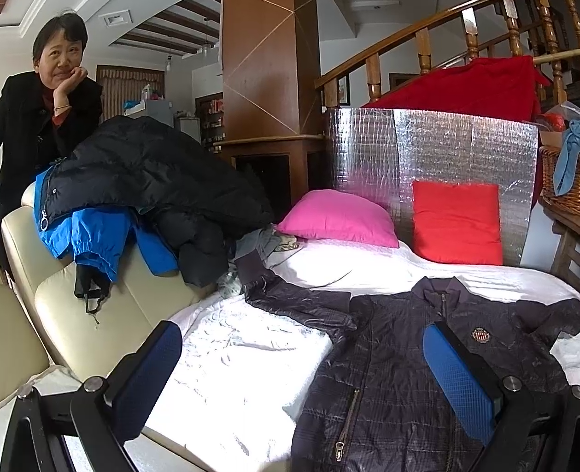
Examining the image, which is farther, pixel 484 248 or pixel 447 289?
pixel 484 248

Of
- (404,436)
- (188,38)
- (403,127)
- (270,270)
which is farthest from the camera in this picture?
(188,38)

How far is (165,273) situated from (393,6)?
4565 mm

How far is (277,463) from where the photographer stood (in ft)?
1.10

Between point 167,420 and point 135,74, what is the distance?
5185 mm

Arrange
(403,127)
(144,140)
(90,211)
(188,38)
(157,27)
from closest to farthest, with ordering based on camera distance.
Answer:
1. (90,211)
2. (144,140)
3. (403,127)
4. (157,27)
5. (188,38)

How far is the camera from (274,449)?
13.99 inches

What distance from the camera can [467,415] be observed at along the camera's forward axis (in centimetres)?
6.4

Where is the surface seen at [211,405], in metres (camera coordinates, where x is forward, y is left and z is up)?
(0.446, 0.149, -0.313)

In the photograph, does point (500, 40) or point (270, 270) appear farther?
point (500, 40)

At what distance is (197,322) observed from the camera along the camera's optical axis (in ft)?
2.30

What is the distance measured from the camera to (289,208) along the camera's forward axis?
1.24 meters

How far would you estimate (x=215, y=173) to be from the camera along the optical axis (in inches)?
33.14

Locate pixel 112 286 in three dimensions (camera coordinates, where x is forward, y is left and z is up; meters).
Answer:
(0.581, 0.432, -0.120)

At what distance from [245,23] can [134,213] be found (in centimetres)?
102.1

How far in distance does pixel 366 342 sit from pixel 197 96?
5.78 meters

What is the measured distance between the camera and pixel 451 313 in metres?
0.61

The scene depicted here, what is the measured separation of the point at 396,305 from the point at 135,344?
65.9 centimetres

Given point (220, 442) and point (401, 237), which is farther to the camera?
point (401, 237)

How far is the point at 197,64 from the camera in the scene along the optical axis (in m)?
4.58

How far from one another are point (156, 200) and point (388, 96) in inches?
42.15

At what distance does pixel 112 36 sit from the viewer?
104.18 inches

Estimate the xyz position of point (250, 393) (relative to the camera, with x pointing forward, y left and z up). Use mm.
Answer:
(467, 77, -293)
